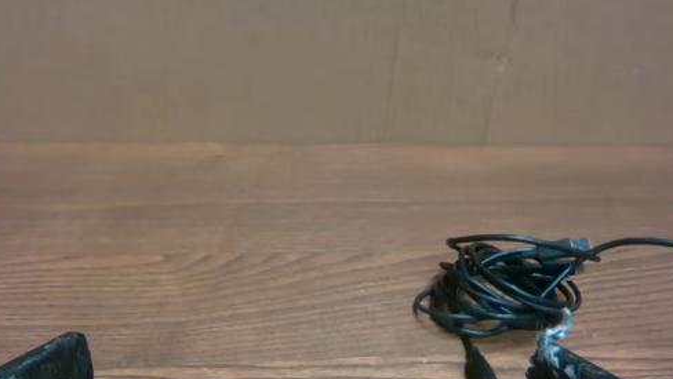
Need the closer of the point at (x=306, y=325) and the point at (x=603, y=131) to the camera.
The point at (x=306, y=325), by the look of it.
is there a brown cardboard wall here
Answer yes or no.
Yes.
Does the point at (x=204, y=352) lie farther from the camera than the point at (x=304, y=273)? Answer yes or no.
No.
